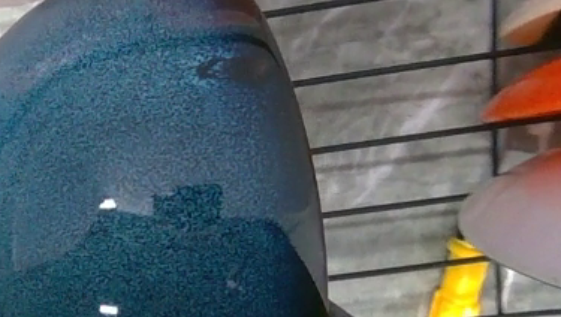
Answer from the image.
Q: How far is the point at (401, 171) from me, looking through this camera in millimetres?
A: approx. 284 millimeters
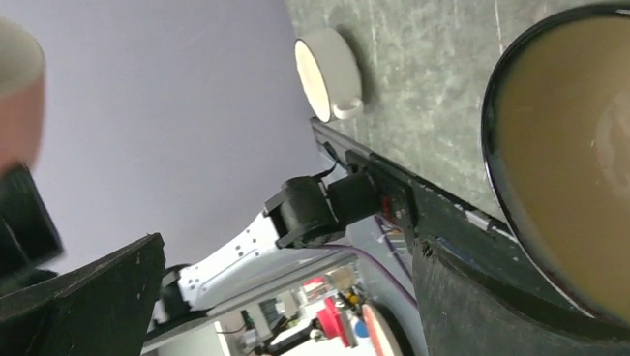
Q: How far is the point at (414, 181) from me, looking through this camera in millimetres?
A: approx. 470 millimeters
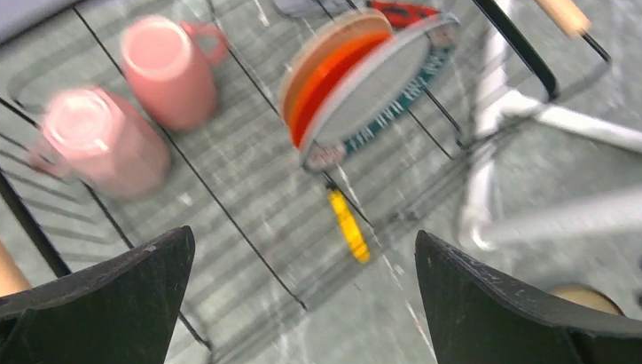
Q: How far is the point at (530, 352) from me, looking through this camera in millimetres?
A: approx. 67 millimeters
